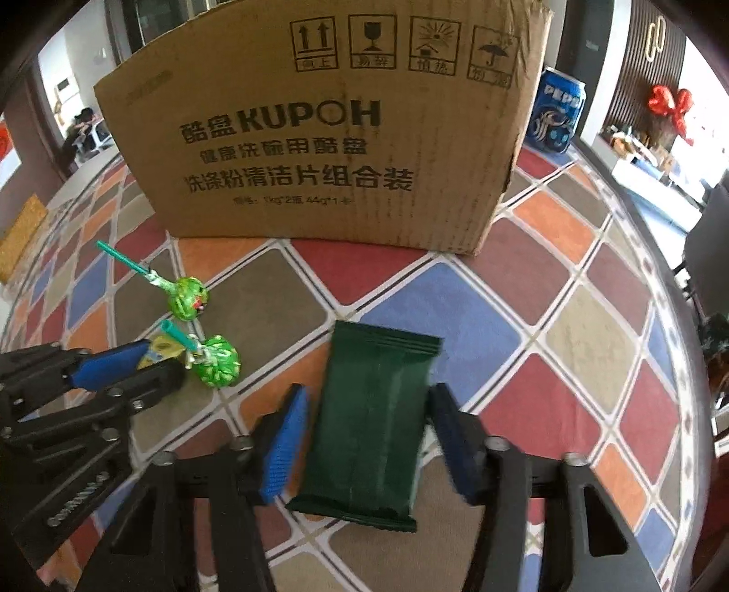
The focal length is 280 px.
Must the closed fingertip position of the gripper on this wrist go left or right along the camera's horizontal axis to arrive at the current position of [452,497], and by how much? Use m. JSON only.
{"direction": "right", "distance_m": 0.035}

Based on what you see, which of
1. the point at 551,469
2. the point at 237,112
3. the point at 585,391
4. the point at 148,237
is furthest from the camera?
the point at 148,237

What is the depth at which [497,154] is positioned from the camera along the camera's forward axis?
9.6 cm

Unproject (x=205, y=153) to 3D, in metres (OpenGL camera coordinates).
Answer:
(-0.085, 0.084, -0.111)

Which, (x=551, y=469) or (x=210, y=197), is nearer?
(x=551, y=469)

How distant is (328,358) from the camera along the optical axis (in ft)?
0.41

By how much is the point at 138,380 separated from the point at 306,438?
8.2 cm

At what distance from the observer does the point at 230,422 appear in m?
0.12

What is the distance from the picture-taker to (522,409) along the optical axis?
0.386ft

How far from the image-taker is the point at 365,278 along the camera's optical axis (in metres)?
0.16

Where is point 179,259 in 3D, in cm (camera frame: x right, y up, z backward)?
(-14.2, 4.1, -17.3)

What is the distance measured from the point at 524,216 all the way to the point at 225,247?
224mm

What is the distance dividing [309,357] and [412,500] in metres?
0.08

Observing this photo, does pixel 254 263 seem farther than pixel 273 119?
Yes

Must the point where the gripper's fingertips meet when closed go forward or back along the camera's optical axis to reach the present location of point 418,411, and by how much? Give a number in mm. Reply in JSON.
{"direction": "back", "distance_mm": 19}

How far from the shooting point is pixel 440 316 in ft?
0.47

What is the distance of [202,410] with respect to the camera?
12.0 centimetres

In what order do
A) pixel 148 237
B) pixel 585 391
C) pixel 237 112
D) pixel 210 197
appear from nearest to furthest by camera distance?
pixel 237 112
pixel 585 391
pixel 210 197
pixel 148 237

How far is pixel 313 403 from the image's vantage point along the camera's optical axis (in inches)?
4.86

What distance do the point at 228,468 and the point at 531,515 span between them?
130 millimetres

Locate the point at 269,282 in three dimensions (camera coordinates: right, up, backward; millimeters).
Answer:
(-58, 19, -158)

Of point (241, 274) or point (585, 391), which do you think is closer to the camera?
point (585, 391)

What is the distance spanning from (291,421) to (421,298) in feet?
0.30

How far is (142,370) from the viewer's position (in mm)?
97

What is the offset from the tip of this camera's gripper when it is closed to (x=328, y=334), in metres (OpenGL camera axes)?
(-0.021, 0.026, -0.012)

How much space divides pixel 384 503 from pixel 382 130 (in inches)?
5.87

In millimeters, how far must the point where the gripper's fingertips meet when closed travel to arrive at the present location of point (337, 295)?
55
